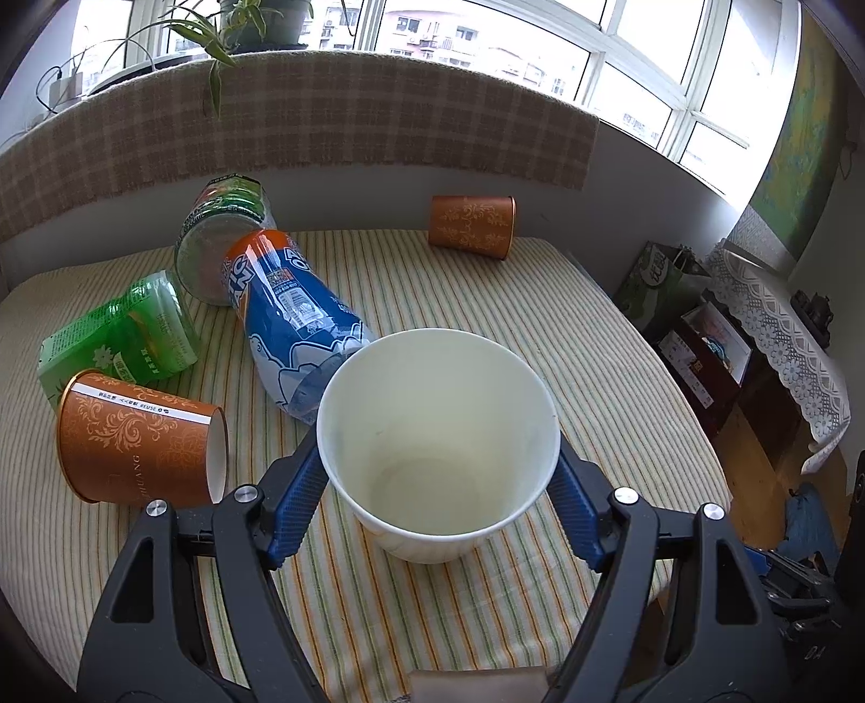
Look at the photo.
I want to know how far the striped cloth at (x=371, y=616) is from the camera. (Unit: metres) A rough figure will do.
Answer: 0.12 metres
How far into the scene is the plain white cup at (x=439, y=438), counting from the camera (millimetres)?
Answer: 151 millimetres
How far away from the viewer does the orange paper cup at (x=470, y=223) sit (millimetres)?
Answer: 318 millimetres
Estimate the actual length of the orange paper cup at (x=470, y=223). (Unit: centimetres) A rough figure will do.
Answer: 8 centimetres
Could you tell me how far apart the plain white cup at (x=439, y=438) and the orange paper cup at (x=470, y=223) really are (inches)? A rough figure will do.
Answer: 9 inches
